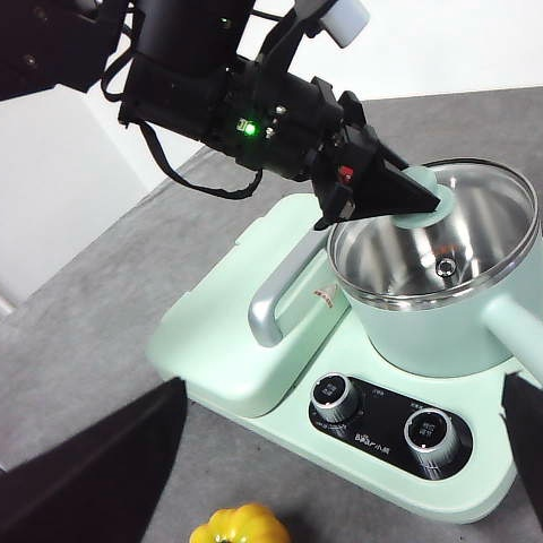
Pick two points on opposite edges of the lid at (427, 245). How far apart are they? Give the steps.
Physical size ≈ 15.0 cm
Edges: (353, 296), (525, 180)
Size in pixels = √((525 - 353)² + (296 - 180)²) = 207 px
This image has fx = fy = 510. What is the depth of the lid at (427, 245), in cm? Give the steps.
Depth = focal length × physical size / size in pixels = 510 × 15.0 / 207 = 37.0 cm
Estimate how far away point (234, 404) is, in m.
0.416
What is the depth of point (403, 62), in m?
0.855
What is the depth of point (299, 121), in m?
0.316
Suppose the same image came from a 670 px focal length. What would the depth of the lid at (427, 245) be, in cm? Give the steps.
Depth = focal length × physical size / size in pixels = 670 × 15.0 / 207 = 48.6 cm
